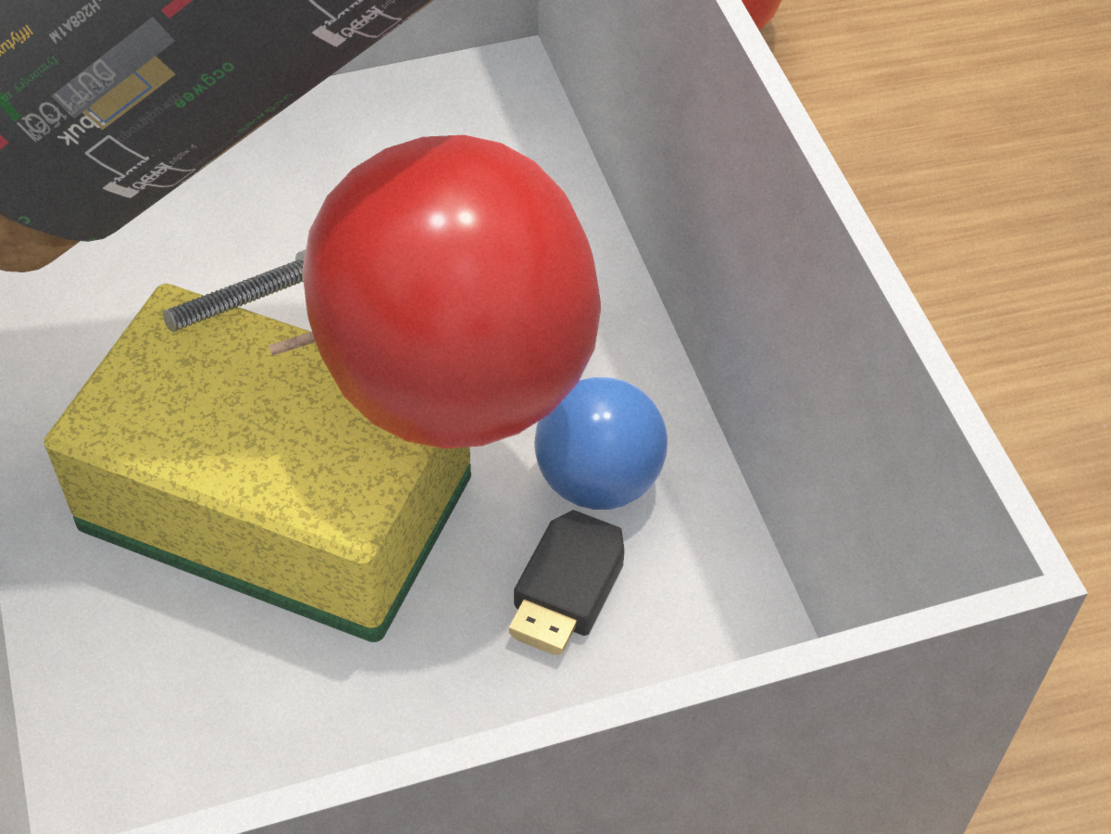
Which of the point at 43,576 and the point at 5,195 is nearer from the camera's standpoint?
the point at 5,195

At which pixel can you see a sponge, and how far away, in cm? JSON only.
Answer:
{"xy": [251, 469], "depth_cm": 38.9}

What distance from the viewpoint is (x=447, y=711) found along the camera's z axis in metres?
0.40

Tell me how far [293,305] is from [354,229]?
0.412ft

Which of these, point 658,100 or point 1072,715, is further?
point 658,100

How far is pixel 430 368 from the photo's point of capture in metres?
0.35

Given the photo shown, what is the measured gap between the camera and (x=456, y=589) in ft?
1.36

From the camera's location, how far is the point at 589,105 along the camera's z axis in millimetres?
500

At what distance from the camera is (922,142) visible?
0.52m

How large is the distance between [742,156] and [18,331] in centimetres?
21.2

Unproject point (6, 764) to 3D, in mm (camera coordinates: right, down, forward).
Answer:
(-120, 76, 365)

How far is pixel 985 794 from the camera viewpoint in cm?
38.8

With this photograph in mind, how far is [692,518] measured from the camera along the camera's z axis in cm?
42.9

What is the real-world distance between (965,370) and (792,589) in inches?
3.60

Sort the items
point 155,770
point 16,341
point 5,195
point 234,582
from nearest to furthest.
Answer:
1. point 5,195
2. point 155,770
3. point 234,582
4. point 16,341

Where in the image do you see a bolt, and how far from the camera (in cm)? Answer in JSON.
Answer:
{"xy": [235, 295], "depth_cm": 41.5}

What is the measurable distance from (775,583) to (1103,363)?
123 millimetres

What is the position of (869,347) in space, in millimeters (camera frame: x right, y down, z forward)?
(63, -14, 333)

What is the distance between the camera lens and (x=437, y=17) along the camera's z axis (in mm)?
523
